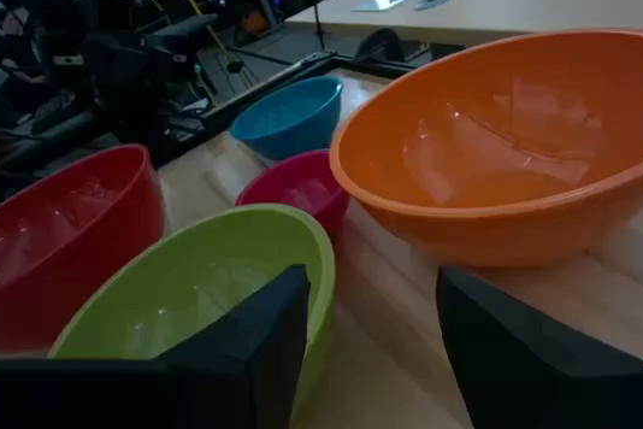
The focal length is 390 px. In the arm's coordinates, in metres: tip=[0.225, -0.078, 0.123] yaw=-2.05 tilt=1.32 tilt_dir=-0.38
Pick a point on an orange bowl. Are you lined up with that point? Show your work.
Orange bowl: at (517, 146)
Spot straight below the gripper: below the picture
Offset right in the picture ≈ 0.108 m
Offset up in the picture ≈ 0.213 m
Picture right, in the arm's axes = (cos(yaw), sin(yaw)) = (cos(-2.05), sin(-2.05)) = (-0.461, -0.887)
Picture up, in the arm's axes = (-sin(yaw), cos(yaw)) = (0.887, -0.461)
Move = offset right × picture right + offset up × picture up = 0.108 × (-0.461, -0.887) + 0.213 × (0.887, -0.461) = (0.139, -0.194) m
Target = tip + move = (0.225, -0.078) + (0.139, -0.194) = (0.364, -0.272) m
Distance to move = √(0.139² + (-0.194)²) = 0.239 m
Lined up (within 0.02 m)? 0.239 ≥ 0.02, so no
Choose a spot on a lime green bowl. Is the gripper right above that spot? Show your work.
Lime green bowl: at (206, 266)
Spot straight below the gripper: below the picture
Offset right in the picture ≈ -0.148 m
Offset up in the picture ≈ 0.141 m
Picture right, in the arm's axes = (cos(yaw), sin(yaw)) = (cos(-2.05), sin(-2.05)) = (-0.461, -0.887)
Picture up, in the arm's axes = (-sin(yaw), cos(yaw)) = (0.887, -0.461)
Move = offset right × picture right + offset up × picture up = -0.148 × (-0.461, -0.887) + 0.141 × (0.887, -0.461) = (0.193, 0.066) m
Target = tip + move = (0.225, -0.078) + (0.193, 0.066) = (0.418, -0.012) m
Distance to move = √(0.193² + 0.066²) = 0.204 m
Lined up (within 0.02 m)? 0.204 ≥ 0.02, so no
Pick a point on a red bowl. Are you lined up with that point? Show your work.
Red bowl: at (51, 228)
Spot straight below the gripper: below the picture
Offset right in the picture ≈ -0.362 m
Offset up in the picture ≈ 0.252 m
Picture right, in the arm's axes = (cos(yaw), sin(yaw)) = (cos(-2.05), sin(-2.05)) = (-0.461, -0.887)
Picture up, in the arm's axes = (-sin(yaw), cos(yaw)) = (0.887, -0.461)
Move = offset right × picture right + offset up × picture up = -0.362 × (-0.461, -0.887) + 0.252 × (0.887, -0.461) = (0.390, 0.205) m
Target = tip + move = (0.225, -0.078) + (0.390, 0.205) = (0.615, 0.127) m
Distance to move = √(0.390² + 0.205²) = 0.441 m
Lined up (within 0.02 m)? 0.441 ≥ 0.02, so no
